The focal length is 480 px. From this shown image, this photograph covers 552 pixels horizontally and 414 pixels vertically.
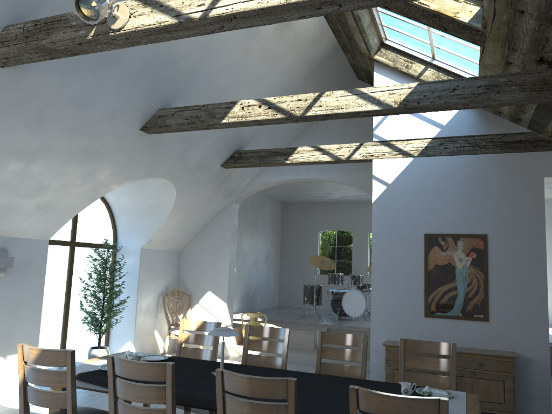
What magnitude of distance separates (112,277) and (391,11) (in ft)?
17.6

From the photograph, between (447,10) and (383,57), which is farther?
(383,57)

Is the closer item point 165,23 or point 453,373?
point 165,23

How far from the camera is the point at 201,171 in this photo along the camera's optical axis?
23.4ft

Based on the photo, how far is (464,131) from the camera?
6100mm

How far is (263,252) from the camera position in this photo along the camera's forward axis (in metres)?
12.5

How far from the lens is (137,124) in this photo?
5.45 meters

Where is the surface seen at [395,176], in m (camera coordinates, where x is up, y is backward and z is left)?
(0.40, -6.35, -1.59)

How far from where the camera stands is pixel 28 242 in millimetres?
5785

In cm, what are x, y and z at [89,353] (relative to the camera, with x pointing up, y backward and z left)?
(-213, -693, 270)

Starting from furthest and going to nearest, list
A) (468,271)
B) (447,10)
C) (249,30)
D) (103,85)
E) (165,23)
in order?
(468,271), (249,30), (103,85), (447,10), (165,23)

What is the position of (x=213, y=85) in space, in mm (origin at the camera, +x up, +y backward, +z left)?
(1469, -5777, 752)

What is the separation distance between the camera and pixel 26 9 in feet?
12.0

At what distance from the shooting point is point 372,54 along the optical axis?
21.3 ft

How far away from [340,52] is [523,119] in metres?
2.73

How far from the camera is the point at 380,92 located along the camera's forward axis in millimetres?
4544

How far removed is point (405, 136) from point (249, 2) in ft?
13.0

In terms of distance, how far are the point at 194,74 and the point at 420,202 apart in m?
3.24

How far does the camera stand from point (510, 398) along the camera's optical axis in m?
5.23

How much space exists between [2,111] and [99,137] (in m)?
1.12

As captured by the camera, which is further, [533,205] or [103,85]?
[533,205]

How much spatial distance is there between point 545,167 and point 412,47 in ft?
7.35

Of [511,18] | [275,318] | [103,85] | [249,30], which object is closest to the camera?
[511,18]
